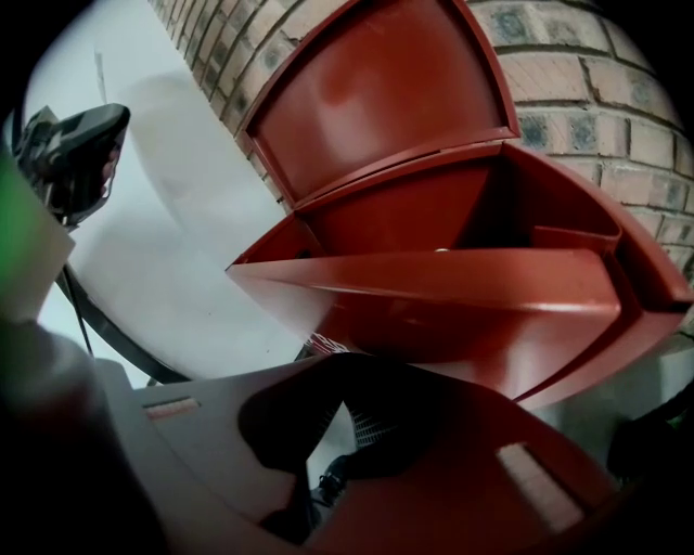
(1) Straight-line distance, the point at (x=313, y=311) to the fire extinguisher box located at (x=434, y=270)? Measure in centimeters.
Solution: 7.8
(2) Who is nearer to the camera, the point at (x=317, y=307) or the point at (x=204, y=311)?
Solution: point at (x=317, y=307)
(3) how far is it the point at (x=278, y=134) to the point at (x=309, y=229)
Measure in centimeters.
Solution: 18.9
